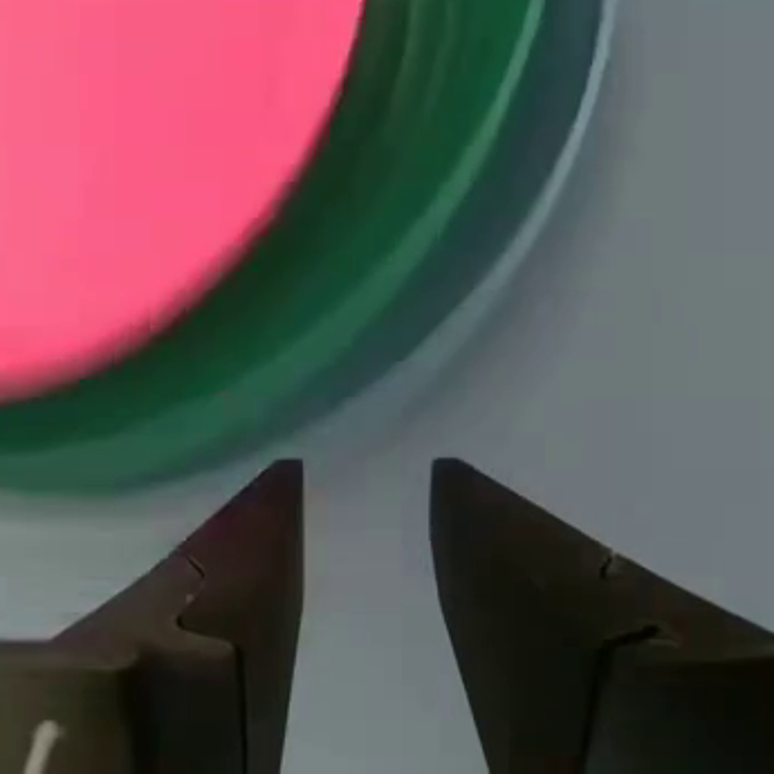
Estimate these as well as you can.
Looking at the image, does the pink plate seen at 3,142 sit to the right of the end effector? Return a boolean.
false
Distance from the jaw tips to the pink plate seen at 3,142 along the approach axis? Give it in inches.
3.9 inches in the pointing direction.
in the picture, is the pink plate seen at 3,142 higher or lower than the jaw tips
The pink plate seen at 3,142 is higher in the picture.
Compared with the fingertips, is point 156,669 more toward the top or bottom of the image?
Point 156,669 is nearer the bottom of the image than the fingertips.
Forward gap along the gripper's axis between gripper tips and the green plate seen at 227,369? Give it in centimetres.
Around 5.0 centimetres to go.
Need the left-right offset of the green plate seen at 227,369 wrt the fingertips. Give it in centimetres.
From here, 2.6 centimetres left.
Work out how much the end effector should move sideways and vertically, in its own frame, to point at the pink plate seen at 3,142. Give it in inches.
The gripper should go 3.4 inches left and 1.9 inches up.
